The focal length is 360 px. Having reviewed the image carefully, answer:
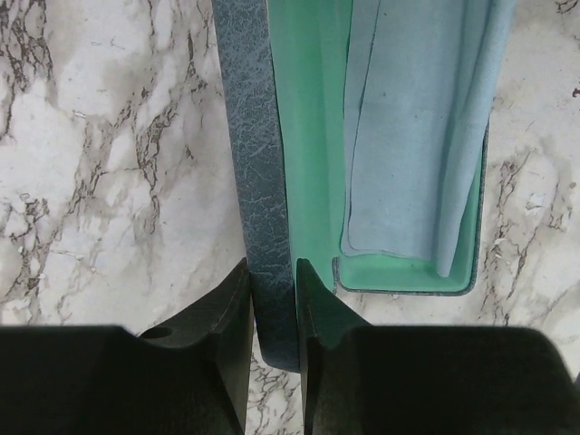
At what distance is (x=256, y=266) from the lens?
0.11 m

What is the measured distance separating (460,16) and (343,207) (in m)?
0.11

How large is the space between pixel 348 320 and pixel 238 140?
0.06 m

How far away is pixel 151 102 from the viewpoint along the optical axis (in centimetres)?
18.0

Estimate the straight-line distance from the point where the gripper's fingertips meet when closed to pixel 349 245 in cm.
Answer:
5.7

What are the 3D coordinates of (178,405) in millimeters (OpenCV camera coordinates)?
(-13, 21, 40)

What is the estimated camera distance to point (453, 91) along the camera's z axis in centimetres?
17.6

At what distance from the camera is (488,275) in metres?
0.22

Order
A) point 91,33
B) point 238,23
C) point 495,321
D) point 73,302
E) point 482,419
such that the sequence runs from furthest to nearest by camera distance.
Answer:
point 495,321 → point 73,302 → point 91,33 → point 238,23 → point 482,419

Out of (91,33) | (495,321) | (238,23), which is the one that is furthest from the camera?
(495,321)

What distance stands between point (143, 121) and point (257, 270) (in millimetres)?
116

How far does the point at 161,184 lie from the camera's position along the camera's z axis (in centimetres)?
18.8

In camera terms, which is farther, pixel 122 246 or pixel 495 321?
pixel 495 321

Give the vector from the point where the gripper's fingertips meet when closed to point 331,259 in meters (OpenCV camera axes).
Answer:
(0.027, 0.001, 0.036)

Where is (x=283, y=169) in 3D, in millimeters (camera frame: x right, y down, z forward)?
(-3, -15, 104)

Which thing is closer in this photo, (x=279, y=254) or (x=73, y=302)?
(x=279, y=254)

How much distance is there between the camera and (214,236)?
7.75 inches

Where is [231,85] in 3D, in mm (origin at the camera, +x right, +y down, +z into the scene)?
(-17, -37, 97)

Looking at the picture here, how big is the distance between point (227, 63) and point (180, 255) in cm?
12.7

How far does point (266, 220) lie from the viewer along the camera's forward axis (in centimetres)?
10.7

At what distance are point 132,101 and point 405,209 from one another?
152mm

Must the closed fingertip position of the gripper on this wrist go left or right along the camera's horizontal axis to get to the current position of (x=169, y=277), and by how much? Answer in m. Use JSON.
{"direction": "left", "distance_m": 0.063}

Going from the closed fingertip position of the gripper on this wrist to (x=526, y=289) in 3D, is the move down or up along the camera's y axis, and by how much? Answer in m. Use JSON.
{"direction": "down", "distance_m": 0.024}

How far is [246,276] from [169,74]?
0.12 meters

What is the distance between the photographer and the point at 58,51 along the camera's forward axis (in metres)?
0.17

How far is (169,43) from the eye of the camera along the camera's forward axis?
17.5 cm

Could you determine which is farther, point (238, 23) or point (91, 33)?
point (91, 33)
